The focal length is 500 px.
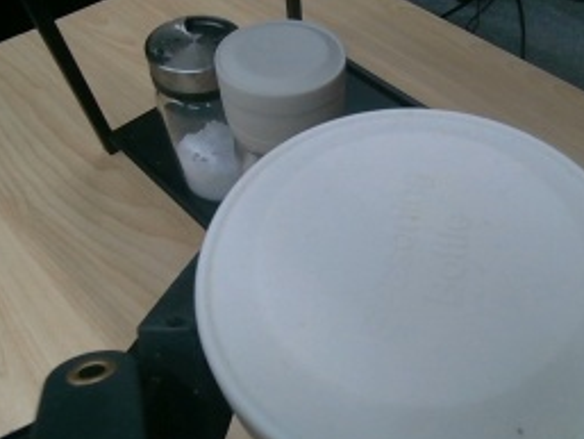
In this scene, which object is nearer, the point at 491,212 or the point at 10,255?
the point at 491,212

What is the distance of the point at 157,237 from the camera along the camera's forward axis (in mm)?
357

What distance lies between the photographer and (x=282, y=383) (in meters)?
0.063

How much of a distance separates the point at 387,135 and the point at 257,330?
0.137 feet

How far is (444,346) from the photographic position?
0.208ft

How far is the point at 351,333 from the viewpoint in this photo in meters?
0.066

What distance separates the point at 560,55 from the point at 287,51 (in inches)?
67.23

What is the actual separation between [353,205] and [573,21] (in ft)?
6.721

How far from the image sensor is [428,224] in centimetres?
7.5

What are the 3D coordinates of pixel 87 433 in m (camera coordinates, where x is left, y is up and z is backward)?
(0.023, -0.024, -0.058)

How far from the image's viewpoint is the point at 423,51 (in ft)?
1.564

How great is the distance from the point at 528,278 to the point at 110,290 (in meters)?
0.307

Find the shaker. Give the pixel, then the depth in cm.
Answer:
(189, 103), 28.6 cm

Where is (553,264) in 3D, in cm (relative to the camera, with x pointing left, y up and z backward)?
(-3.8, -0.7, -6.9)

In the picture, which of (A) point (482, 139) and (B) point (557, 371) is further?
(A) point (482, 139)

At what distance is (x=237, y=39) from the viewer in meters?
0.228

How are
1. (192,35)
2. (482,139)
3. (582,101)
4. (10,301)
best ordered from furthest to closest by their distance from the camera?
(582,101), (10,301), (192,35), (482,139)

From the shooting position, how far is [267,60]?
21.8 cm
